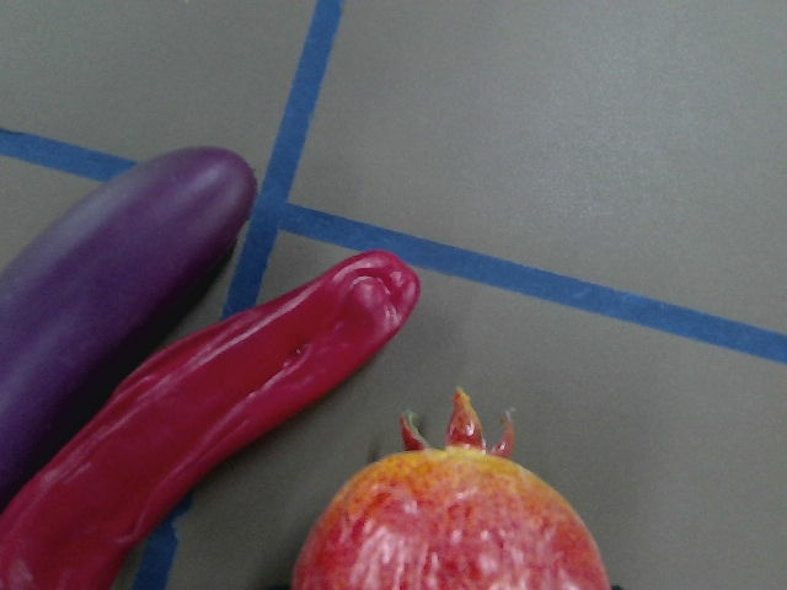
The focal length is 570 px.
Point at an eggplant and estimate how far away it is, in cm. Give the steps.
Position in the image: (91, 288)
Opposite edges: (24, 250), (136, 347)
Apparent size = sqrt((136 - 24)^2 + (347 - 250)^2) = 148 px
Physical size: about 4.1 cm
Distance from the camera = focal length * physical size / apparent size = 570 * 4.1 / 148 = 15.8 cm
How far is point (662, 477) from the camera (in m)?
0.185
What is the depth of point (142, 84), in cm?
20.2
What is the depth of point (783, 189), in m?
0.202
